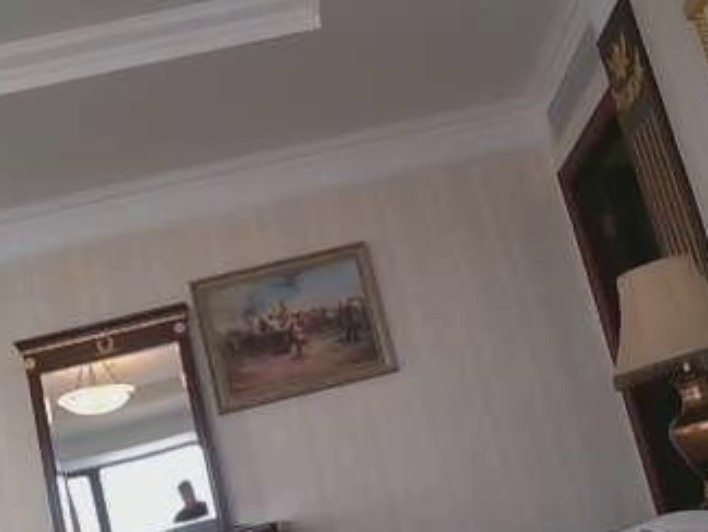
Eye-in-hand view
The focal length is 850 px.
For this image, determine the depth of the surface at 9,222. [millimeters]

3722

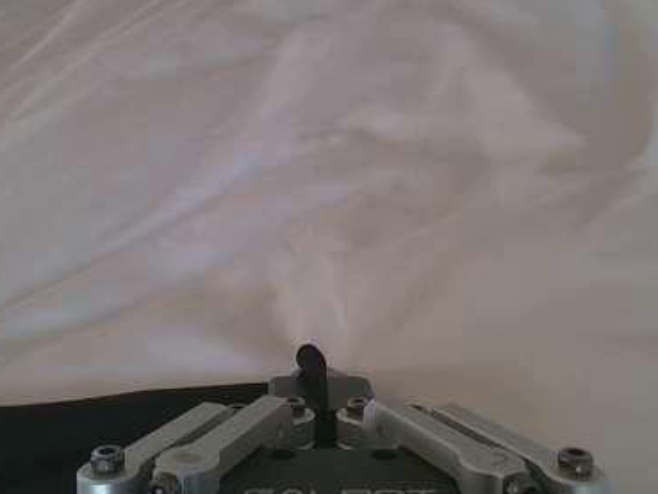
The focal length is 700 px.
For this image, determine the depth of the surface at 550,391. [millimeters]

181

